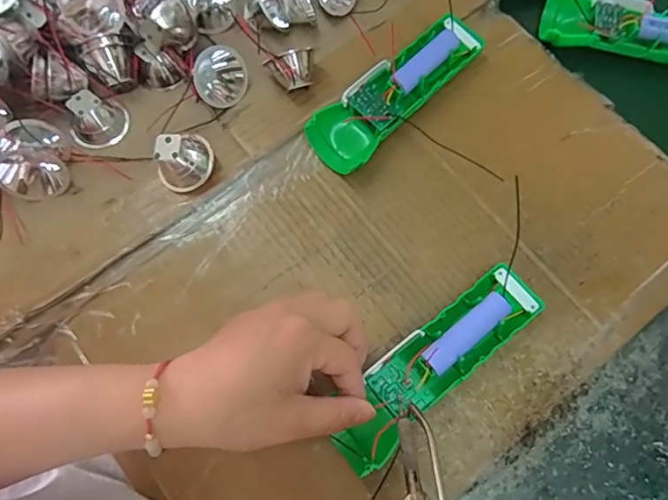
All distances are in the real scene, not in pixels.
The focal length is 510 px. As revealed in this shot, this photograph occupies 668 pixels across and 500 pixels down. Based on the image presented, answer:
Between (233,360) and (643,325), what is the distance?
0.266m

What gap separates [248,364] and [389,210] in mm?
167

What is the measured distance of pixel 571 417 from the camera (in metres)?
0.316

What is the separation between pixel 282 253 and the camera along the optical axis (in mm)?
366

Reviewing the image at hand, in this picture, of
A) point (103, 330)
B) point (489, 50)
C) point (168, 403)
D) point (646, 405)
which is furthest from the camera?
point (489, 50)

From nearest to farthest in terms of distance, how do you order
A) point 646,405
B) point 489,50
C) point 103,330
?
point 646,405
point 103,330
point 489,50

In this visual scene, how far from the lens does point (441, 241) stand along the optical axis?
357 mm

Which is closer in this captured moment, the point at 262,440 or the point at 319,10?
the point at 262,440

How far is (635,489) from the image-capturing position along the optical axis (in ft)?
0.978

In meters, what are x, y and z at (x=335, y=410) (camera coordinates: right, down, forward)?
(0.001, 0.091, 0.283)

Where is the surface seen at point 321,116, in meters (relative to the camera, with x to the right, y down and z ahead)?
(-0.008, -0.097, 0.370)

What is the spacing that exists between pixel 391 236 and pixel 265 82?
0.527ft

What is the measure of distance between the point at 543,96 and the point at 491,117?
4.3cm

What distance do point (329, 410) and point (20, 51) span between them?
1.057 ft

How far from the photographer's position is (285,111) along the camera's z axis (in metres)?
0.397

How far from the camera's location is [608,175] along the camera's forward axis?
0.354 metres

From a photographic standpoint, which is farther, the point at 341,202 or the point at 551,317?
the point at 341,202

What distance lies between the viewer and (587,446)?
310mm

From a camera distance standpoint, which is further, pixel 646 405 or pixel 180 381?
pixel 646 405

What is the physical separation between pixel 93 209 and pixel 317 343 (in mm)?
209

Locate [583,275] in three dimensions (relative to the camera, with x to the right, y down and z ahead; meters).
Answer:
(0.172, 0.017, 0.338)

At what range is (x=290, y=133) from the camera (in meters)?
0.391

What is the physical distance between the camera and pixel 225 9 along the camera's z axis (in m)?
0.423
